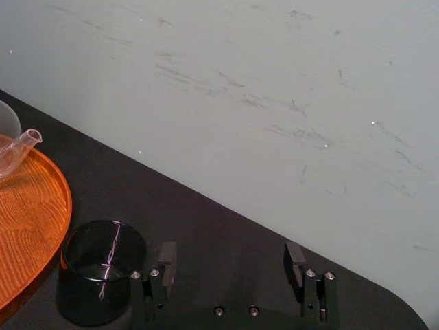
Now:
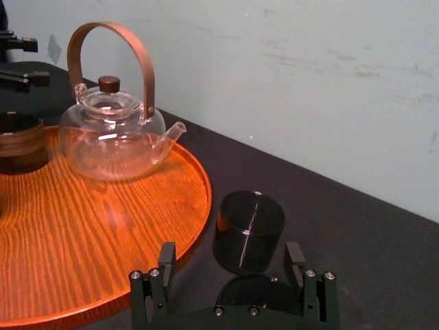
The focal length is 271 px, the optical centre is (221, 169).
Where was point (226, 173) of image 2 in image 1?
[100, 192]
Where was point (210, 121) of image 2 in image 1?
[94, 129]
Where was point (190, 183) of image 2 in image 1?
[47, 204]
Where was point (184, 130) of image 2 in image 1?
[40, 140]
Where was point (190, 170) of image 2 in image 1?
[52, 186]
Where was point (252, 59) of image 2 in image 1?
[143, 68]
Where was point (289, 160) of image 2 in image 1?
[177, 180]
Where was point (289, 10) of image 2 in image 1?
[184, 25]
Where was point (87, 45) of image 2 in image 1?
out of view
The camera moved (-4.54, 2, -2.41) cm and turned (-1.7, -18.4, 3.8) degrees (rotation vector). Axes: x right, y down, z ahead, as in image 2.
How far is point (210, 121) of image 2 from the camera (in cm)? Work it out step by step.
Match in image 1: (94, 129)
Lens distortion: small
Corrected for the turn = (94, 129) rotated by (1.7, 18.4, -3.8) degrees = (186, 130)
Parallax in x = 186 − 210 = -24 px
Pixels from centre = 186 − 221 = -35 px
Depth = (focal length × move right − pixels from centre × move ahead) ÷ parallax = (271 × (-4.54) − (-35) × (-2.41)) ÷ (-24) = (-1230.34 − 84.35) ÷ (-24) = -1314.69 ÷ (-24) = 54.8 cm
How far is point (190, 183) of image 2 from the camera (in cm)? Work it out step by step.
Match in image 1: (47, 204)
Lens distortion: small
Corrected for the turn = (47, 204) rotated by (1.7, 18.4, -3.8) degrees = (154, 199)
Parallax in x = 154 − 190 = -36 px
Pixels from centre = 154 − 221 = -67 px
Depth = (focal length × move right − pixels from centre × move ahead) ÷ parallax = (271 × (-4.54) − (-67) × (-2.41)) ÷ (-36) = (-1230.34 − 161.47) ÷ (-36) = -1391.81 ÷ (-36) = 38.7 cm
